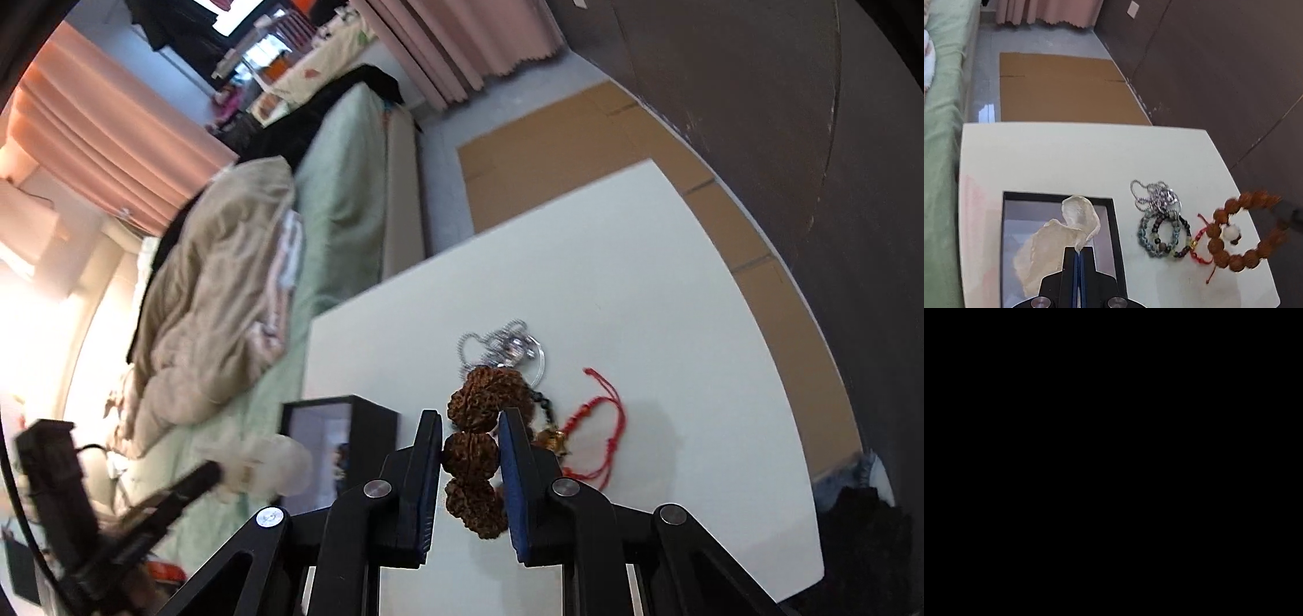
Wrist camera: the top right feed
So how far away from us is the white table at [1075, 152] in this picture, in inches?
13.1 in.

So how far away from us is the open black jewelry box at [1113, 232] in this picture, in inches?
8.7 in.

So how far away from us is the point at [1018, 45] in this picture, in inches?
51.1 in.

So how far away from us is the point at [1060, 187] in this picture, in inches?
11.5 in.

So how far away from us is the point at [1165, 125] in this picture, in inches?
44.4 in.

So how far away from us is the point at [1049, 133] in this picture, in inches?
13.3 in.

